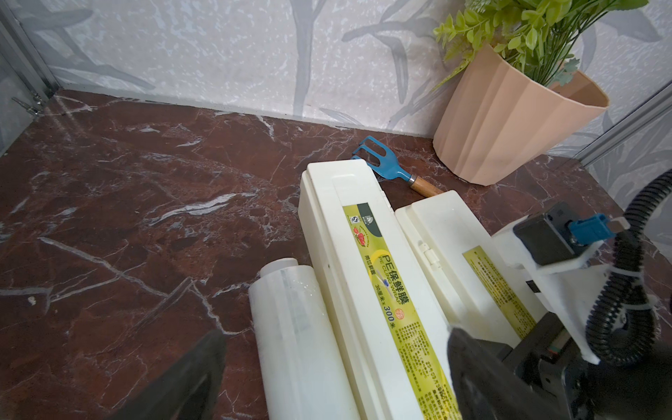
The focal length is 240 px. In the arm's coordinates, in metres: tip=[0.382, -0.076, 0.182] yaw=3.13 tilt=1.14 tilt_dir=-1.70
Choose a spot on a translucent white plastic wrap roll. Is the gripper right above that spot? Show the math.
Translucent white plastic wrap roll: at (306, 387)
Where the gripper would land: (298, 370)
Offset right in the picture ≈ 0.007 m
Offset up in the picture ≈ -0.010 m
Picture right, in the arm's axes = (cos(yaw), sin(yaw)) = (cos(3.13), sin(3.13)) = (-1.000, 0.012)
Picture up, in the arm's axes = (-sin(yaw), cos(yaw)) = (-0.012, -1.000)
Move = offset right × picture right + offset up × picture up = 0.007 × (-1.000, 0.012) + (-0.010) × (-0.012, -1.000) = (-0.007, 0.010) m
New position = tip + move = (0.382, -0.076) + (-0.007, 0.010) = (0.375, -0.066) m
Distance to move = √((-0.007)² + 0.010²) = 0.012 m
Lined up (within 0.02 m)? 0.012 < 0.02, so yes
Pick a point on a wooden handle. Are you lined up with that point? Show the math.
Wooden handle: at (421, 186)
Where the gripper would land: (298, 370)
Offset right in the picture ≈ 0.186 m
Offset up in the picture ≈ 0.250 m
Picture right, in the arm's axes = (cos(yaw), sin(yaw)) = (cos(3.13), sin(3.13)) = (-1.000, 0.012)
Picture up, in the arm's axes = (-sin(yaw), cos(yaw)) = (-0.012, -1.000)
Move = offset right × picture right + offset up × picture up = 0.186 × (-1.000, 0.012) + 0.250 × (-0.012, -1.000) = (-0.189, -0.248) m
New position = tip + move = (0.382, -0.076) + (-0.189, -0.248) = (0.193, -0.324) m
Distance to move = √((-0.189)² + (-0.248)²) = 0.312 m
Lined up (within 0.02 m)? 0.312 ≥ 0.02, so no
